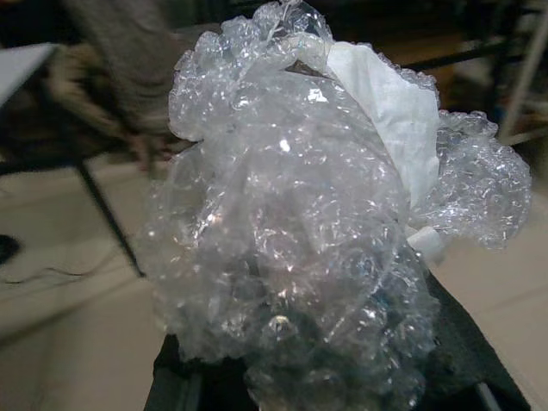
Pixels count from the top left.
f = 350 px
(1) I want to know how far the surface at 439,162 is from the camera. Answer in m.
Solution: approximately 0.099 metres
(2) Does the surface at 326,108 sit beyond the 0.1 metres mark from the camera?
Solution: no
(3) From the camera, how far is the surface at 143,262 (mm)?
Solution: approximately 76 millimetres
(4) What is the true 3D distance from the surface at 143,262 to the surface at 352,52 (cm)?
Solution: approximately 7.1 centimetres
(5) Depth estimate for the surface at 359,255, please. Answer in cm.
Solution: approximately 6.4 centimetres
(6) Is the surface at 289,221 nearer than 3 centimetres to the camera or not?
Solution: no
